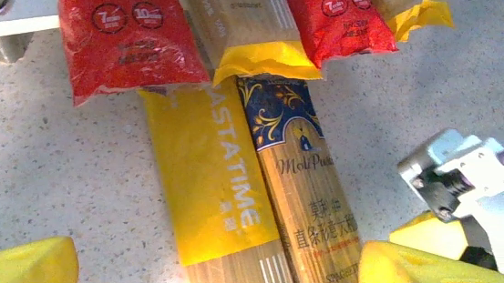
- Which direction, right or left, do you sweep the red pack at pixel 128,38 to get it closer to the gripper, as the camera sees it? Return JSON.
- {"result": "right"}
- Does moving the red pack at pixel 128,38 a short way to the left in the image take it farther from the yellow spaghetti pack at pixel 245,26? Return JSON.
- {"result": "yes"}
